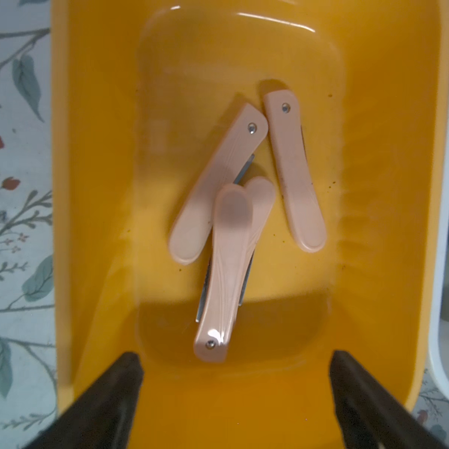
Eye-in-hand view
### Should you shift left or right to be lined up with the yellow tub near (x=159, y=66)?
Left for the yellow tub near (x=159, y=66).

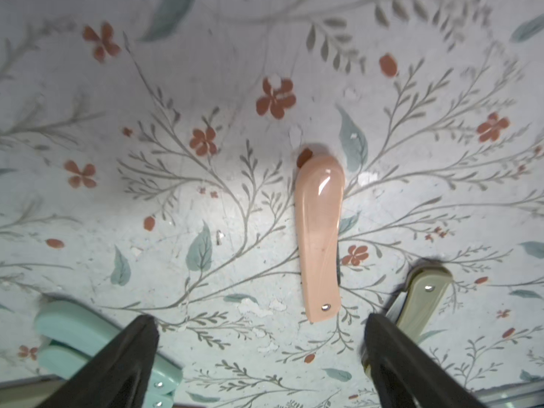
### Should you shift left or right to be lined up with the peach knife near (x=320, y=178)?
Right for the peach knife near (x=320, y=178).

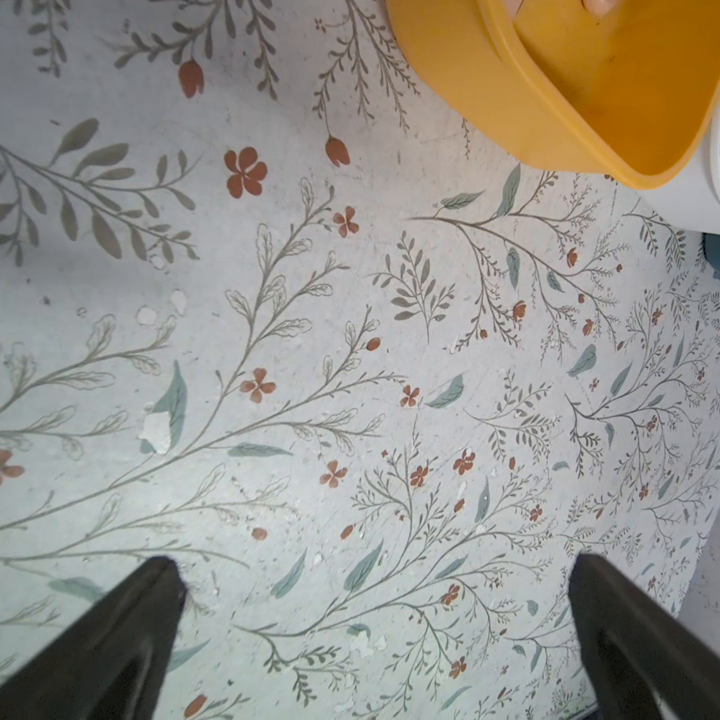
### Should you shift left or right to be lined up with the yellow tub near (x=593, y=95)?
Right for the yellow tub near (x=593, y=95).

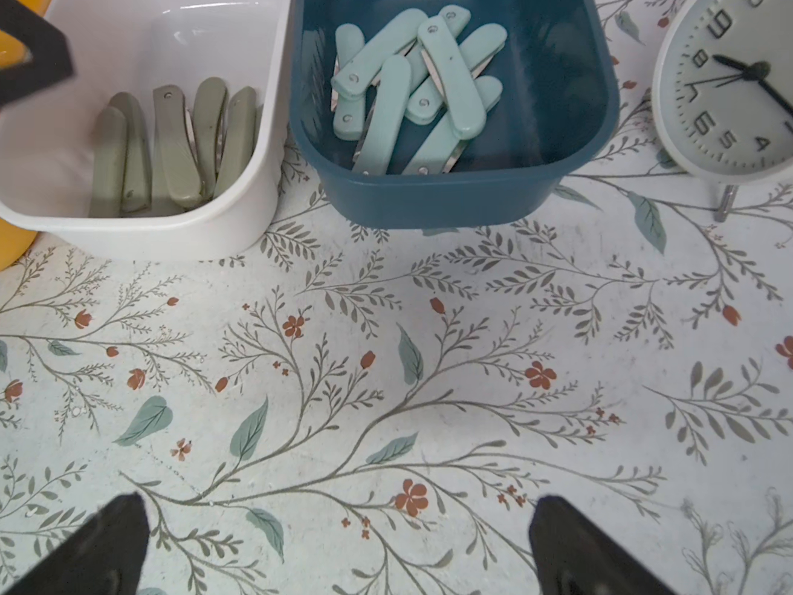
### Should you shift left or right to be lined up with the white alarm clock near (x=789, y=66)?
Right for the white alarm clock near (x=789, y=66).

